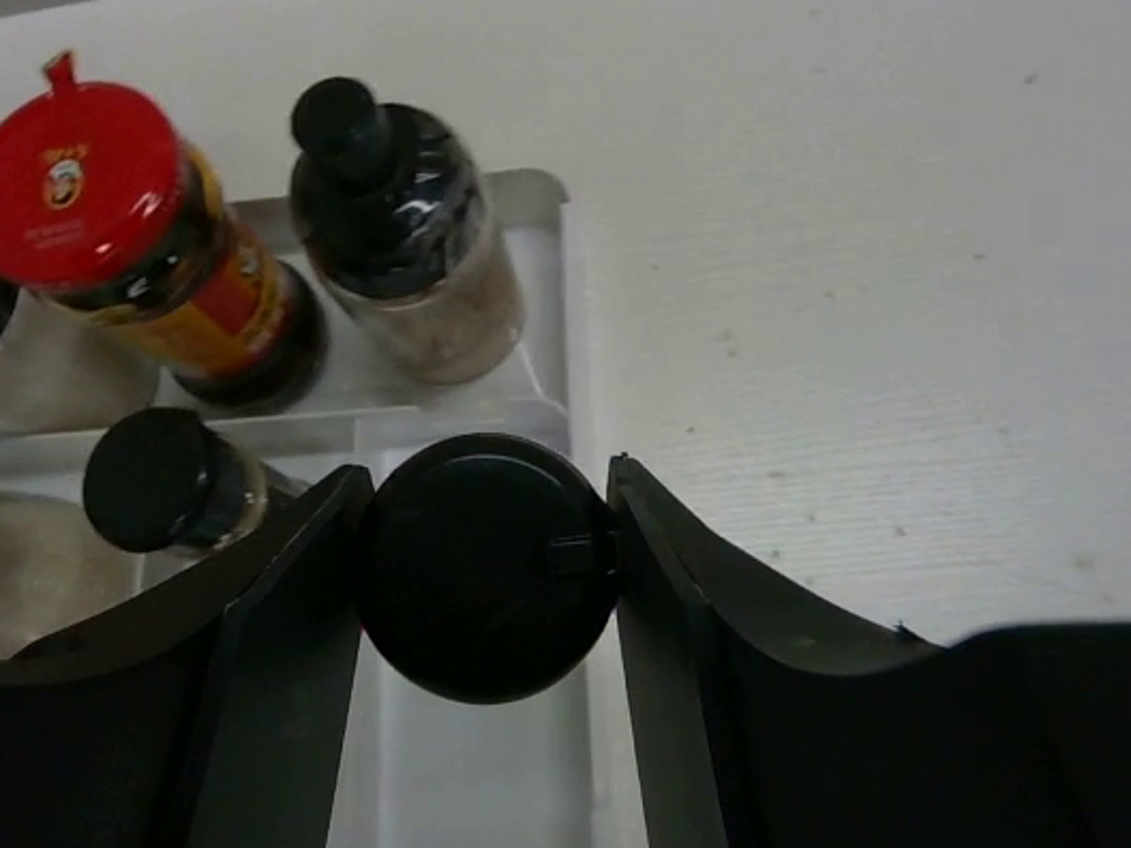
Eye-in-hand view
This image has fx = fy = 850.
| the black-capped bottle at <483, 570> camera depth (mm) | 123 |
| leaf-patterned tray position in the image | Can't see any leaf-patterned tray. |
